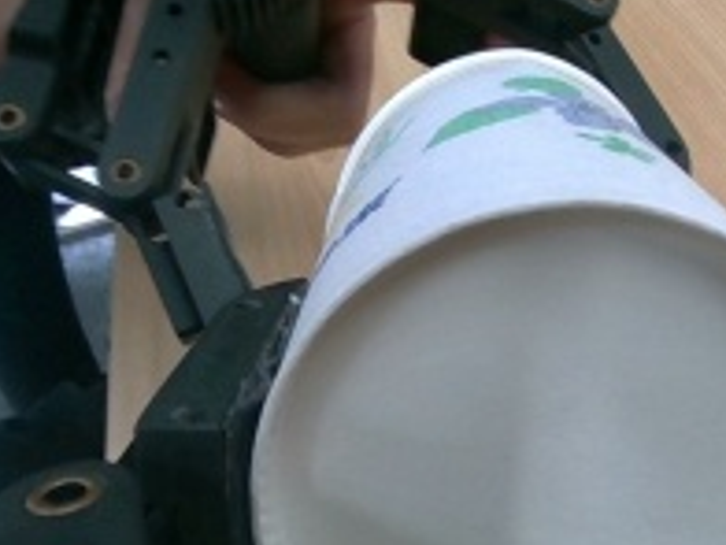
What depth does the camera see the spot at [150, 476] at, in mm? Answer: 74 millimetres.
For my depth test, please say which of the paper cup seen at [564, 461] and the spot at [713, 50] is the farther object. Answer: The spot at [713, 50].
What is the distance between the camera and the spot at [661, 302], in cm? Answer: 6.8 centimetres.
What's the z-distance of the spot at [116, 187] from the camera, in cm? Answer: 14.3 centimetres.
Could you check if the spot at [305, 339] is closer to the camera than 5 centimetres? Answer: No.
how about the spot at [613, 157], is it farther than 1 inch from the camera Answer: Yes.
